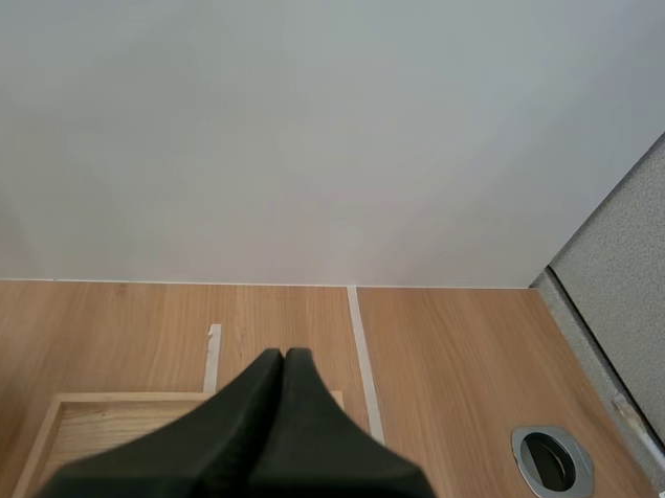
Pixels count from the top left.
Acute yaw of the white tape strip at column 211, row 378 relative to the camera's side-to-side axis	84 deg
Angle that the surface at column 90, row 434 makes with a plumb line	90 deg
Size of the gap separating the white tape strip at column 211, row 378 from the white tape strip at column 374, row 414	15.1 cm
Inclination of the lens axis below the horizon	44 deg
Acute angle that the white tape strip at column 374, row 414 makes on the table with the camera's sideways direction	84 deg
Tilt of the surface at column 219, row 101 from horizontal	86 deg
